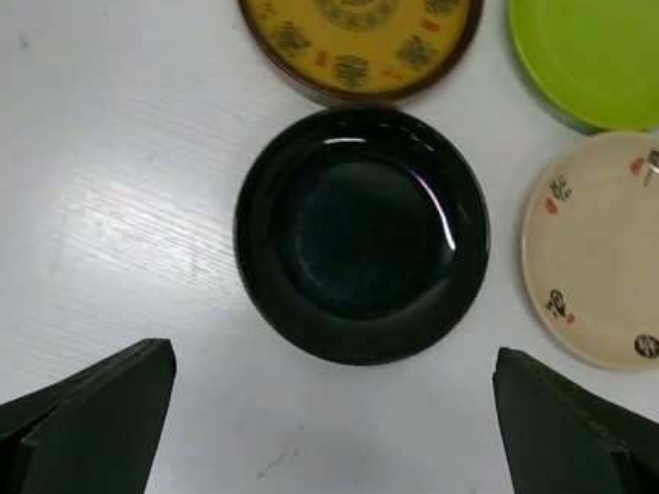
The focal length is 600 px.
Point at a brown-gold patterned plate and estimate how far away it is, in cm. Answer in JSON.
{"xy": [365, 6], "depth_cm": 36.1}
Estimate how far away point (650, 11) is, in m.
0.40
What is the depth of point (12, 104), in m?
0.33
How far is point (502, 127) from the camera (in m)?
0.38
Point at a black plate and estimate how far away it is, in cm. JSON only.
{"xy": [362, 227], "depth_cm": 35.6}
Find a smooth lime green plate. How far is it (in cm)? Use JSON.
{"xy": [617, 6], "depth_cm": 39.1}
